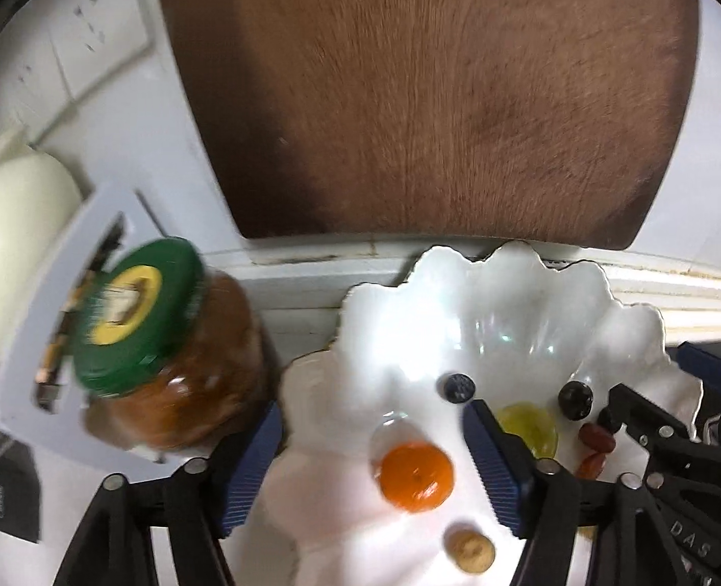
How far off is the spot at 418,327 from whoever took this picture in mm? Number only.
207

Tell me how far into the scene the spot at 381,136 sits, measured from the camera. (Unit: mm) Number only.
137

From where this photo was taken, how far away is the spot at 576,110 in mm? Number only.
105

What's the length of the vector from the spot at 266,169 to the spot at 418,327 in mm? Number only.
137

